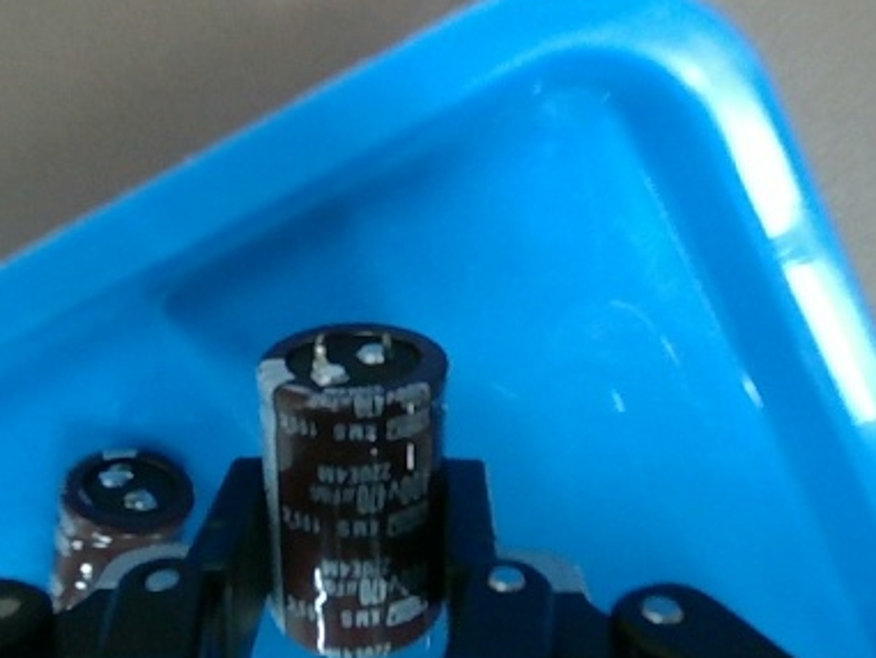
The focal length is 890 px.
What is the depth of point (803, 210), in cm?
15.9
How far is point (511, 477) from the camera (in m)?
0.214
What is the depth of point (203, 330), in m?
0.205
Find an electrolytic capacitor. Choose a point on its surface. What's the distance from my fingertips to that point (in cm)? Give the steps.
Where the fingertips would meet: pixel (356, 542), depth ≈ 16.4 cm
Electrolytic capacitor: pixel (350, 486), depth ≈ 13.6 cm
Forward = object depth - fingertip depth = 13.6 - 16.4 = -2.8 cm
Right of the fingertips ≈ 0.1 cm
Down from the fingertips ≈ -1.9 cm
Straight-line distance = √(forward² + right² + down²) = √((-2.8)² + 0.1² + (-1.9)²) = 3.4 cm
